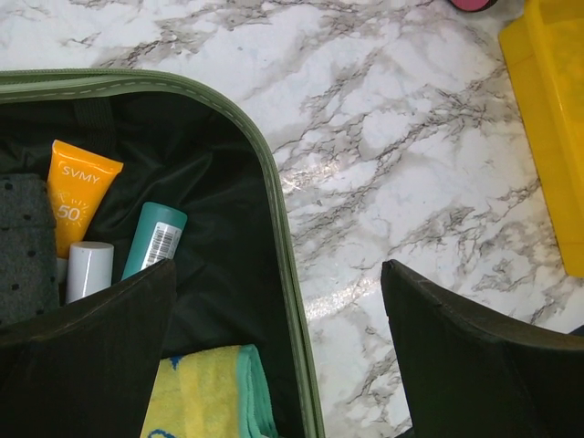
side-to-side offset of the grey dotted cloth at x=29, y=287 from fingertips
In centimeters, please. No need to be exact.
The lateral move that lines the hand up with the grey dotted cloth at x=29, y=287 is 17 cm left.
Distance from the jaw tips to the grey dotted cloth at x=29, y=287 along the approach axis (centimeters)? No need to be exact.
Ignoring sideways offset, the grey dotted cloth at x=29, y=287 is ahead of the fingertips along the tool axis by 3 cm.
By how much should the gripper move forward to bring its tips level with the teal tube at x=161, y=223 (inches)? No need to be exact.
The forward distance from the fingertips along the tool axis to the teal tube at x=161, y=223 is 4 in.
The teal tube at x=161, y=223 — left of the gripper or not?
yep
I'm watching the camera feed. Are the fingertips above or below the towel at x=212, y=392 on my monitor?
In the camera image, the fingertips are above the towel at x=212, y=392.
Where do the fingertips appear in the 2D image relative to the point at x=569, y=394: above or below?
In the 2D image, the fingertips are above the point at x=569, y=394.
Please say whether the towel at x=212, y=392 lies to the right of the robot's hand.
nope
